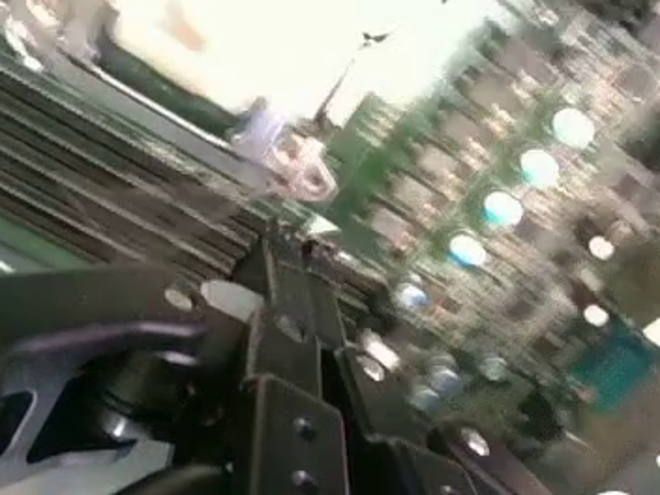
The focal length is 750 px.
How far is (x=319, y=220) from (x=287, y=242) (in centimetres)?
5.3

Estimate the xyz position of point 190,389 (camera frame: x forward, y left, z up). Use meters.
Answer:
(0.109, 0.021, -0.021)

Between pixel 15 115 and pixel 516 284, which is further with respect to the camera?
pixel 516 284

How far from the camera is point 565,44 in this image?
19.8cm

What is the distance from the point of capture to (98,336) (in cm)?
9.2

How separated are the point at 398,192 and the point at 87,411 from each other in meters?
0.122

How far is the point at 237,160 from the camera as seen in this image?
0.201m

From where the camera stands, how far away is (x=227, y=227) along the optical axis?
0.692 feet

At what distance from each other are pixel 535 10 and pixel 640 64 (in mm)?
31

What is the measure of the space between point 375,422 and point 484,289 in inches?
4.99

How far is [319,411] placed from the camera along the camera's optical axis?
9.7 cm

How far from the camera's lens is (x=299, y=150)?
0.652 feet

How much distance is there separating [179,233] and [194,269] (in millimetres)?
12

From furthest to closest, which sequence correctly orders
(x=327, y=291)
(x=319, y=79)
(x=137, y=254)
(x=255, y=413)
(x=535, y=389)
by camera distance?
(x=535, y=389)
(x=137, y=254)
(x=319, y=79)
(x=327, y=291)
(x=255, y=413)

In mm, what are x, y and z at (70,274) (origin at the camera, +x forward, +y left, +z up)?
(99, 36, -4)

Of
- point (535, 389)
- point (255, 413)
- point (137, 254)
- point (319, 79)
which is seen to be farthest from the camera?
point (535, 389)

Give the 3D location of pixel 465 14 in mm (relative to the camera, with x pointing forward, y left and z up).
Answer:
(192, -32, 56)

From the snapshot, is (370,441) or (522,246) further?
(522,246)

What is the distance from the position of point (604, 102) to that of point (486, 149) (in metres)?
0.031

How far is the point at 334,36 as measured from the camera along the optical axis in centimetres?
18.6

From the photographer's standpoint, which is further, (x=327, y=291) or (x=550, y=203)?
(x=550, y=203)

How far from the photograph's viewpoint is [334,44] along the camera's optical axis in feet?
0.612

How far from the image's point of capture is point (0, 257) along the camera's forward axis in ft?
0.668
